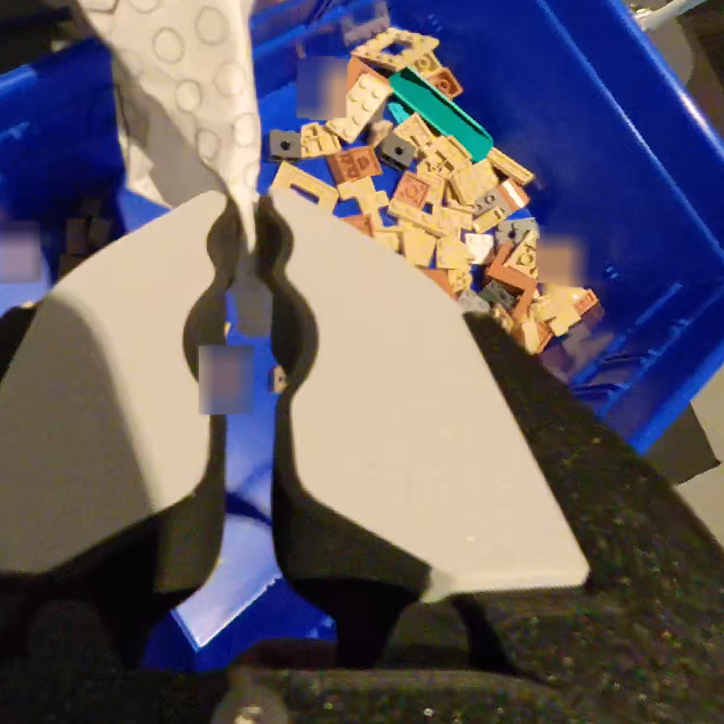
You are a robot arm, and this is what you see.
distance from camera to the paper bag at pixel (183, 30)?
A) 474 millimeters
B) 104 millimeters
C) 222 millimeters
B) 104 millimeters

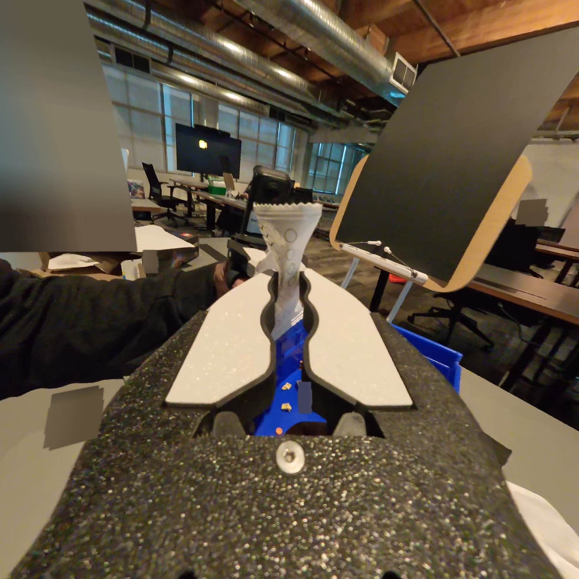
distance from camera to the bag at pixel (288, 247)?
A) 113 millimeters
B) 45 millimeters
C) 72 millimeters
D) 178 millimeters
A) 113 millimeters

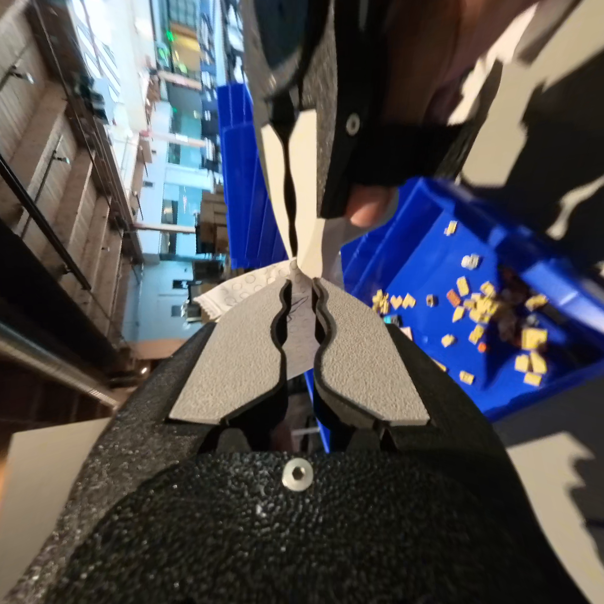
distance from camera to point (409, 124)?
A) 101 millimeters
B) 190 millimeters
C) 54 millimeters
A) 101 millimeters

